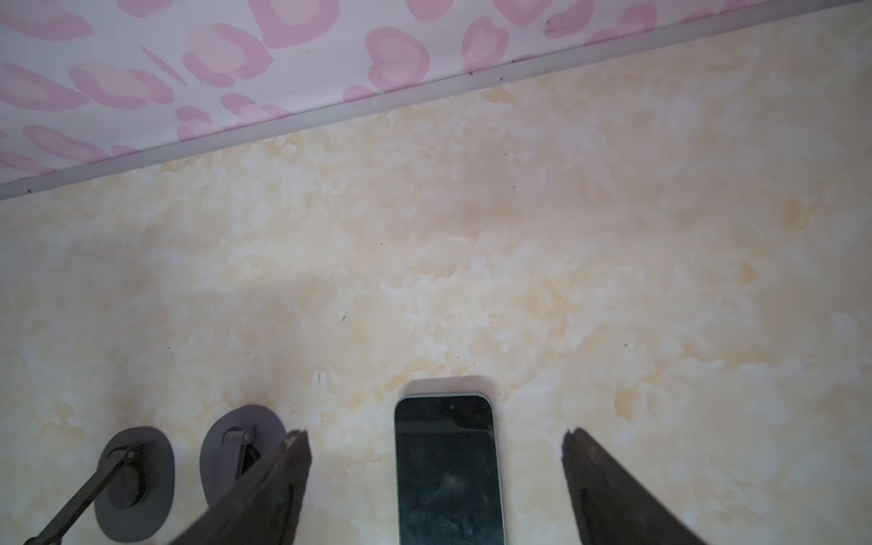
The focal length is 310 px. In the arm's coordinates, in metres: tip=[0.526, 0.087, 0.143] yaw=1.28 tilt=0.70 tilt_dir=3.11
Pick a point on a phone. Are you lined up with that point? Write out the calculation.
Phone: pixel (448, 467)
Where the gripper would land if lowered vertically: (468, 387)
Gap right in the picture ≈ -0.014 m
Gap up in the picture ≈ -0.047 m
Picture right, in the arm's axes = (cos(yaw), sin(yaw)) = (cos(1.28), sin(1.28)) = (0.287, 0.958)
Picture up, in the arm's axes = (-sin(yaw), cos(yaw)) = (-0.958, 0.287)
Move = gap right × picture right + gap up × picture up = -0.014 × (0.287, 0.958) + (-0.047) × (-0.958, 0.287) = (0.041, -0.027) m
Goal = tip + move = (0.526, 0.087) + (0.041, -0.027) = (0.567, 0.060) m
Length of the move = √(0.041² + (-0.027)²) = 0.049 m
Lined up (within 0.02 m)? 0.049 ≥ 0.02, so no
